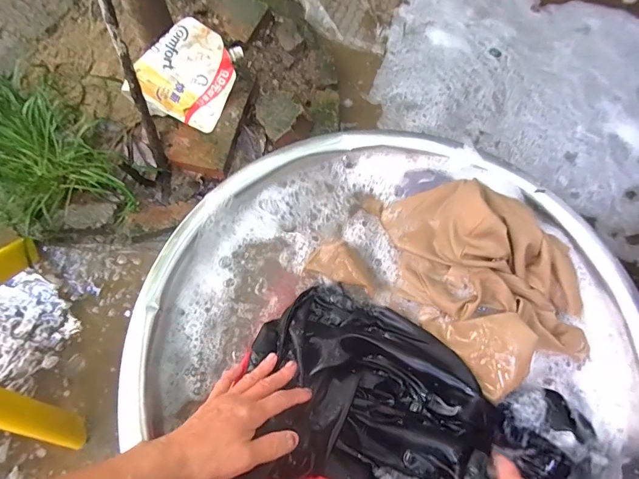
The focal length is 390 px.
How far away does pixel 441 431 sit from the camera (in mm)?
468

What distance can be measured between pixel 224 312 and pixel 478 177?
1.367 feet

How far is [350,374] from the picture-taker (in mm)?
469

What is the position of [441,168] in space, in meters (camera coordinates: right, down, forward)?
(0.186, -0.108, 0.587)

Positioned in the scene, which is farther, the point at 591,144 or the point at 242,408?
the point at 591,144

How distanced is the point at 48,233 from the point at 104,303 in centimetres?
16.5

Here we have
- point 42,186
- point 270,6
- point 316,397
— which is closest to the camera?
point 316,397

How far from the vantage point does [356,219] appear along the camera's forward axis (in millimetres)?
573

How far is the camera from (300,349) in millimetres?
482

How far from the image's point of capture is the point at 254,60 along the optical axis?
829mm

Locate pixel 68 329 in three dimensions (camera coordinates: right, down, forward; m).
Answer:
(-0.408, 0.147, 0.630)

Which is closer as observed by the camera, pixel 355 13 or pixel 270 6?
pixel 270 6

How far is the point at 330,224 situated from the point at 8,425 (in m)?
0.47

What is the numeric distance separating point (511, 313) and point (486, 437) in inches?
6.07

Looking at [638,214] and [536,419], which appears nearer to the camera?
[536,419]

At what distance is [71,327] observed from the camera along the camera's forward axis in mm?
633

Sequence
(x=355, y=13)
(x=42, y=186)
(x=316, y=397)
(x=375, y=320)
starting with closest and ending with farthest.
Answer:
1. (x=316, y=397)
2. (x=375, y=320)
3. (x=42, y=186)
4. (x=355, y=13)

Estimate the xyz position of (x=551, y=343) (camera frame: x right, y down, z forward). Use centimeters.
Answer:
(29.3, 13.1, 48.7)

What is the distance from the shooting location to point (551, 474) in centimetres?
45.1

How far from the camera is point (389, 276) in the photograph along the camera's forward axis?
1.790ft

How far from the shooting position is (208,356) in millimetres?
491

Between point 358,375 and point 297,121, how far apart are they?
45.8 cm

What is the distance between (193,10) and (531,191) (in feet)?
2.51
